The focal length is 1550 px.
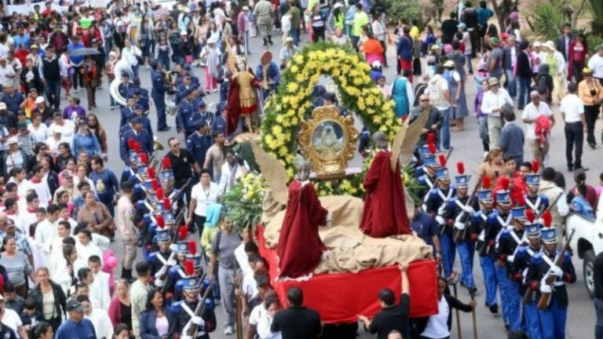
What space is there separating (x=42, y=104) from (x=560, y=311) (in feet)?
46.5

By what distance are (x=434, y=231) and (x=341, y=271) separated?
217 cm

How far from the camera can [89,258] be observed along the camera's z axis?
742 inches

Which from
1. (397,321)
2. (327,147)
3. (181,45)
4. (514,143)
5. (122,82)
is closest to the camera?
(397,321)

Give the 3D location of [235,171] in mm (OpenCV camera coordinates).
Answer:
(-959, 29, 22703)

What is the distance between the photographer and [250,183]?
804 inches

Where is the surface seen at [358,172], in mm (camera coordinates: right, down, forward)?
(746, 36, 20359)

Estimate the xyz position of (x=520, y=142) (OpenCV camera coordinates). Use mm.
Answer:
(3352, -414, 23719)

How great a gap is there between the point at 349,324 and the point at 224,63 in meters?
17.6

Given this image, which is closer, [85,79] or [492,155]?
[492,155]

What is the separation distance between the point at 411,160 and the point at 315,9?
20.1 m

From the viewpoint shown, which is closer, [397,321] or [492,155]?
[397,321]

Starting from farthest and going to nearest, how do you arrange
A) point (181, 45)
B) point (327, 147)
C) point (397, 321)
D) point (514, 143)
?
1. point (181, 45)
2. point (514, 143)
3. point (327, 147)
4. point (397, 321)

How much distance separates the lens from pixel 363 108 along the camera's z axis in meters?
20.5

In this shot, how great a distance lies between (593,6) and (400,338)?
64.2ft

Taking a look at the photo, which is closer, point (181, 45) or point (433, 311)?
point (433, 311)

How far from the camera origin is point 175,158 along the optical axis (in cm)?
2414

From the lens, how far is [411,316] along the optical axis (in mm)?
17094

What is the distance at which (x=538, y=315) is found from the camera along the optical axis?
17.6 meters

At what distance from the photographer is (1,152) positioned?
26828 mm

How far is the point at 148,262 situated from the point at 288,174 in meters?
2.37

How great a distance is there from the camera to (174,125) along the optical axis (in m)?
32.8

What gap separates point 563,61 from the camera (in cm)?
3019
